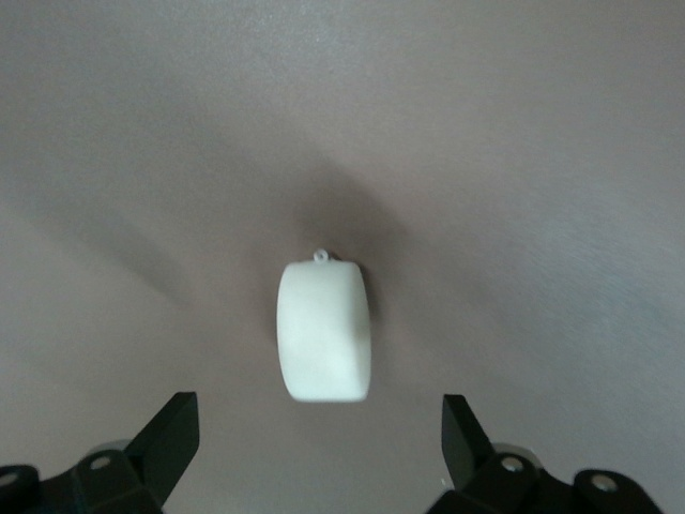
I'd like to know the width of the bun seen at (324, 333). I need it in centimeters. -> I'd say 4.0 cm.
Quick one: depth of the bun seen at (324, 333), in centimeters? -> It's about 16.8 cm away.
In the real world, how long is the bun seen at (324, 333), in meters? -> Approximately 0.067 m.
